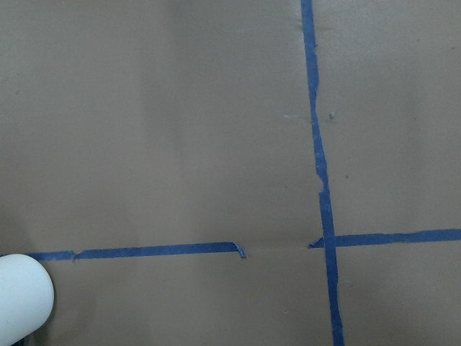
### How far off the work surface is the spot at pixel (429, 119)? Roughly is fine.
The spot at pixel (429, 119) is 0.00 m above the work surface.

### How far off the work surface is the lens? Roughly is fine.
The lens's height over the work surface is 0.32 m.

